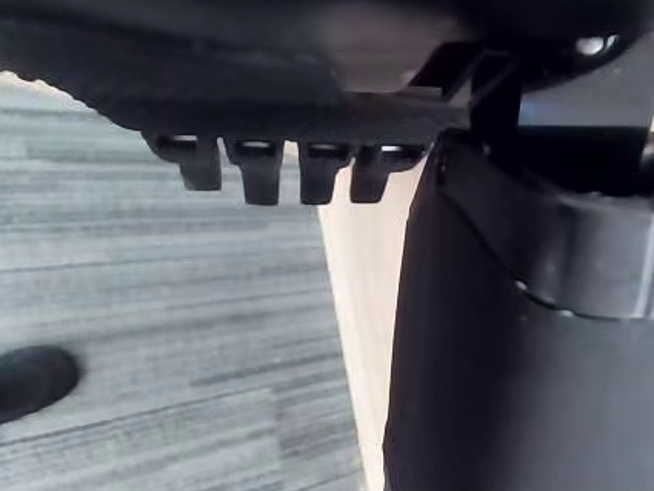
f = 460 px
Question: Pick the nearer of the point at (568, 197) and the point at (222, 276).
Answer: The point at (568, 197).

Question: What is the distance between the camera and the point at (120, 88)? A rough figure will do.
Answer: 7cm.

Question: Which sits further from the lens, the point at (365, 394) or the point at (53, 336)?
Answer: The point at (365, 394).

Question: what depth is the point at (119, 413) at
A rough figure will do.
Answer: 52cm.

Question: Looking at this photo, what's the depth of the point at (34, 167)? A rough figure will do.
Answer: 55cm.

